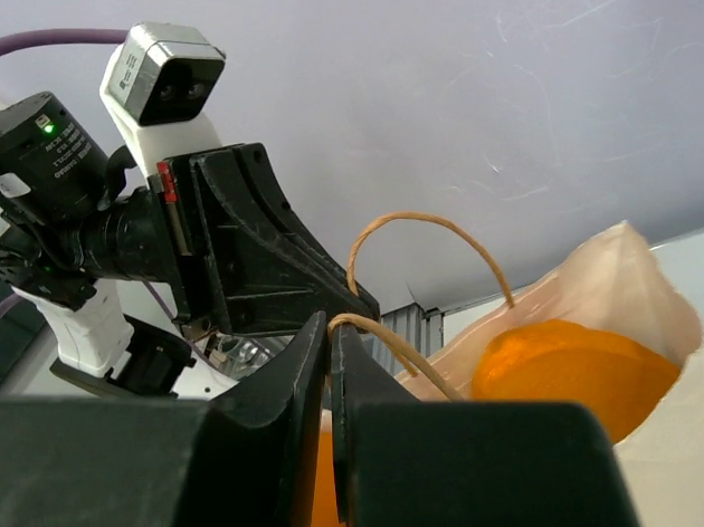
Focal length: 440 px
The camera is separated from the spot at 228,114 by 0.581 m.
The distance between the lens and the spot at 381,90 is 0.533 m.
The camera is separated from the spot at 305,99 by 0.553 m.
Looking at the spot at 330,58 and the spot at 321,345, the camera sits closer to the spot at 321,345.
